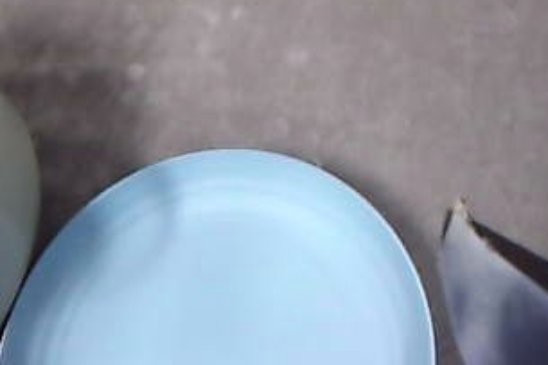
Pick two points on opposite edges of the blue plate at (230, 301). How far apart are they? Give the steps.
Real span ≈ 19.9 cm
Edges: (6, 329), (432, 329)
Span in pixels = 432 − 6 = 426 px
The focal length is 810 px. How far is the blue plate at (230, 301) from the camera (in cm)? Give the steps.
Depth = focal length × real span ÷ span in pixels = 810 × 19.9 ÷ 426 = 37.8 cm
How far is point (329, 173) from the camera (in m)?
0.416
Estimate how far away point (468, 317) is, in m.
0.121
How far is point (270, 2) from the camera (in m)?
0.497
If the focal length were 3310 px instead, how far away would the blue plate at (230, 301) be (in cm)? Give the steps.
Depth = focal length × real span ÷ span in pixels = 3310 × 19.9 ÷ 426 = 154.6 cm
